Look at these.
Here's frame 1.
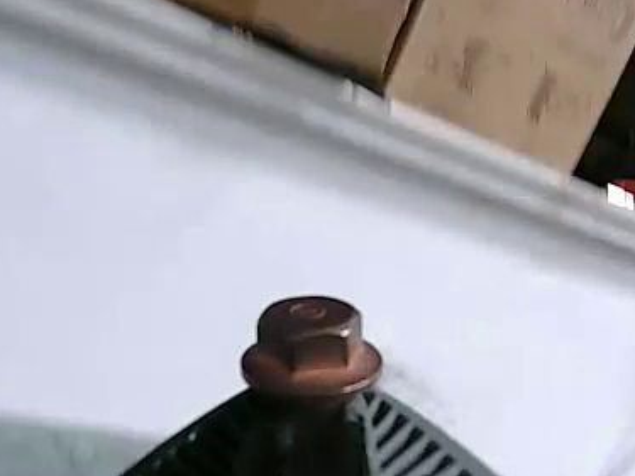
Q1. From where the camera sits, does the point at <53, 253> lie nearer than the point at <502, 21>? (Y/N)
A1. Y.

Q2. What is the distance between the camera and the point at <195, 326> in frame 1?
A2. 503 millimeters or so.

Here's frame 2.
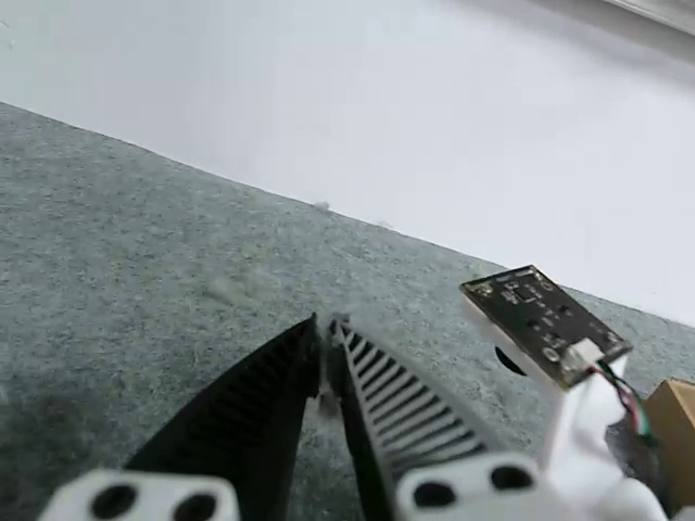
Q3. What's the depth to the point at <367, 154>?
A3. Approximately 513 millimeters.

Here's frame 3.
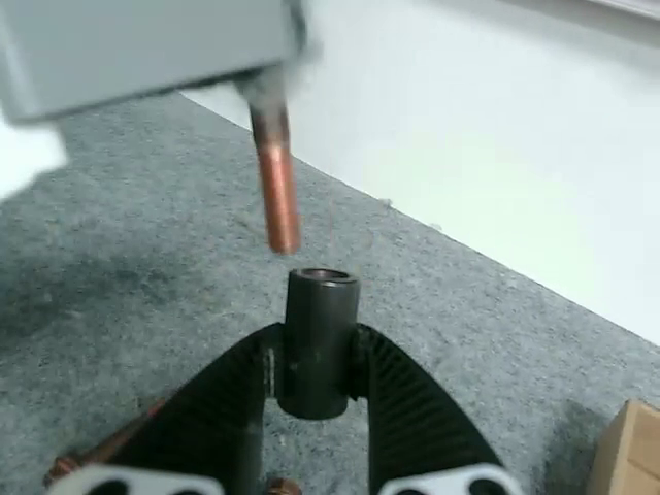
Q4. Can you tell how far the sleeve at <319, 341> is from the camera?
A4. Close to 118 millimeters.

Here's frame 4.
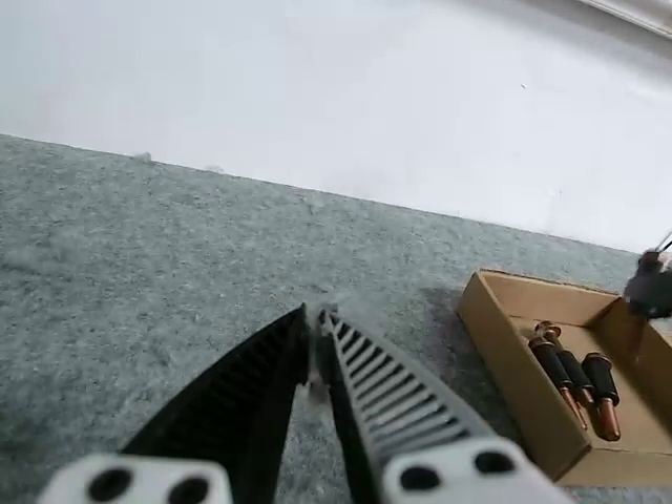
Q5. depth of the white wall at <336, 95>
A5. 430 millimeters from the camera.

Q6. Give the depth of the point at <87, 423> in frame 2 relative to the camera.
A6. I'd estimate 264 millimeters.

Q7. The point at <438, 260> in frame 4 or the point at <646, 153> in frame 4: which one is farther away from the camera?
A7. The more distant is the point at <646, 153> in frame 4.

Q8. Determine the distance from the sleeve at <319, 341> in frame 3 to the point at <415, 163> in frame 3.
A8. They're about 389 millimeters apart.

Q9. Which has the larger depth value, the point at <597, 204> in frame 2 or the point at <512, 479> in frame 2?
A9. The point at <597, 204> in frame 2 is the farther one.

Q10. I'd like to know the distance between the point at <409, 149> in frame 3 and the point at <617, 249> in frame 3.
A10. 212 millimeters

